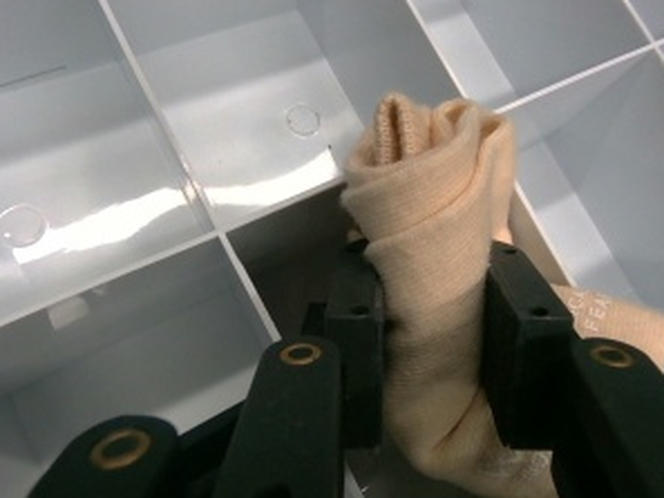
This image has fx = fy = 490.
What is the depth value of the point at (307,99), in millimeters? 162 mm or so.
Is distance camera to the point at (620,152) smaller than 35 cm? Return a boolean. true
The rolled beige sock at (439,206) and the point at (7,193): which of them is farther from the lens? Looks like the point at (7,193).
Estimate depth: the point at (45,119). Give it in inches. Depth: 5.8 in.
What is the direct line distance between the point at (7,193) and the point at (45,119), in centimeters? About 2.4 cm, straight-line.
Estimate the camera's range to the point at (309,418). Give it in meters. Depth: 0.059 m.
